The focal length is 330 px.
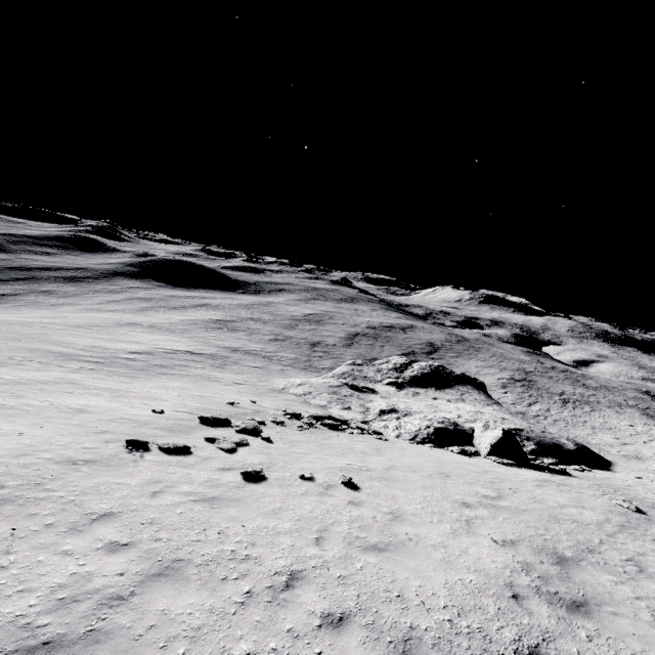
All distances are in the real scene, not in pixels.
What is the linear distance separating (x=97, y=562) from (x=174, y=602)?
1.65 meters

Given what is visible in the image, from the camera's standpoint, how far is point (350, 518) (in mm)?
8508

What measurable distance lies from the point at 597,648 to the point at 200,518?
781cm

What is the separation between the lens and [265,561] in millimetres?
6328

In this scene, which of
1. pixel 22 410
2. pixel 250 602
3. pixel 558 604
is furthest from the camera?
pixel 22 410

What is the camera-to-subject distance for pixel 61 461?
8883mm

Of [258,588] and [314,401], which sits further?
[314,401]

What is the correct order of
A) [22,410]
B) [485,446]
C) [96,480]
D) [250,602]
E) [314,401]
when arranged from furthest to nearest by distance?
1. [314,401]
2. [485,446]
3. [22,410]
4. [96,480]
5. [250,602]

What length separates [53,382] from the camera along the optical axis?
1770 centimetres

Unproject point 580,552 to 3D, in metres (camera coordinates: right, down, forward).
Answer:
(6.78, 6.01, 8.77)

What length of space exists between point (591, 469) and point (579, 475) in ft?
21.1

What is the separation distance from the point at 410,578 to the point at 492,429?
16.4 m

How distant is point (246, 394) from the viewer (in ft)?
82.9

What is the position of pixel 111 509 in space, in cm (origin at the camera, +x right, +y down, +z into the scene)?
(-468, 393, 708)

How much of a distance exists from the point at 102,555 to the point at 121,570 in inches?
22.0

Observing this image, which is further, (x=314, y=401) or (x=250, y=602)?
(x=314, y=401)

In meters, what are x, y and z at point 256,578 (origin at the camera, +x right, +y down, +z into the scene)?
(-1.27, 4.49, 5.85)

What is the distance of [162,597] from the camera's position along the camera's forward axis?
514 cm

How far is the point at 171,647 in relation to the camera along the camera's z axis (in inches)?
174

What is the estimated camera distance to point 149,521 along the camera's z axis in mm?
6902

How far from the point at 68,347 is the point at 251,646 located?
32.6 metres

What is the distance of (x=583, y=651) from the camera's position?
555 cm

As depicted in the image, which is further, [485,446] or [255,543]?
[485,446]
